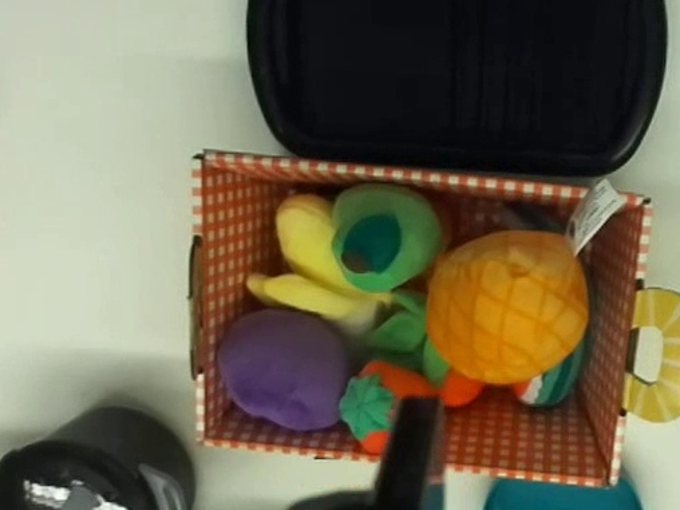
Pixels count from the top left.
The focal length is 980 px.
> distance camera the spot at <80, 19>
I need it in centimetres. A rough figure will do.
Roughly 69 centimetres.
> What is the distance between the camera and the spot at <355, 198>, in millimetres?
576 millimetres from the camera.
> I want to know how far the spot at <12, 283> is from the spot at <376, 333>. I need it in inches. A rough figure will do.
10 inches or so.
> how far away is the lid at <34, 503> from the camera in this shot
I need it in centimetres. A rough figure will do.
Looks like 65 centimetres.
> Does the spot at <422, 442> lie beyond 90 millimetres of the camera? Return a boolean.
True
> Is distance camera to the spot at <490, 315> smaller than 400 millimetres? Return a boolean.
False
